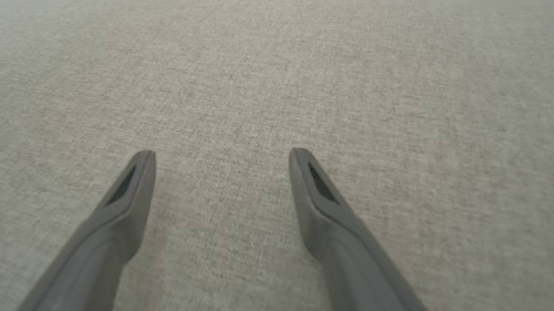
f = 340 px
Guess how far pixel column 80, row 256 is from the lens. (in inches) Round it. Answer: 3 inches.
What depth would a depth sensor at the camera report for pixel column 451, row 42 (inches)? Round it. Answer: 6 inches.
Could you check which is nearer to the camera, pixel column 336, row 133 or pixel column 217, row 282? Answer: Pixel column 217, row 282.
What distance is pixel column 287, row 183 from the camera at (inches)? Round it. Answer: 4 inches.
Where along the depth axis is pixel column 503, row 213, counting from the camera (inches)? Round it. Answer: 4 inches.
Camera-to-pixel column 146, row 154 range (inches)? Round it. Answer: 4 inches.
